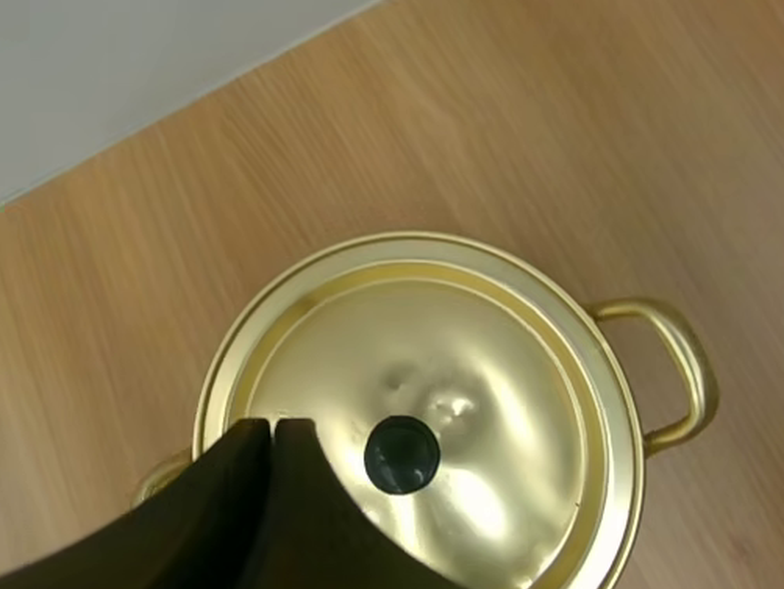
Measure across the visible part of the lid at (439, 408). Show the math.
True size ≈ 16.3 cm
Edge pixels: (260, 296), (633, 530)
Size in pixels = √((633 − 260)² + (530 − 296)²) = 440 px
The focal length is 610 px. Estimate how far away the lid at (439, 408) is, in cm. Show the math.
Distance from the camera = focal length × true size / size in pixels = 610 × 16.3 / 440 = 22.6 cm
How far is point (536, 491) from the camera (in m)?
0.223
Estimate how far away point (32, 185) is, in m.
0.356
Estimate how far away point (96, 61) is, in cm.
28.8
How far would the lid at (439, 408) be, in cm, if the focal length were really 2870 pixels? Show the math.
Distance from the camera = focal length × true size / size in pixels = 2870 × 16.3 / 440 = 106.3 cm
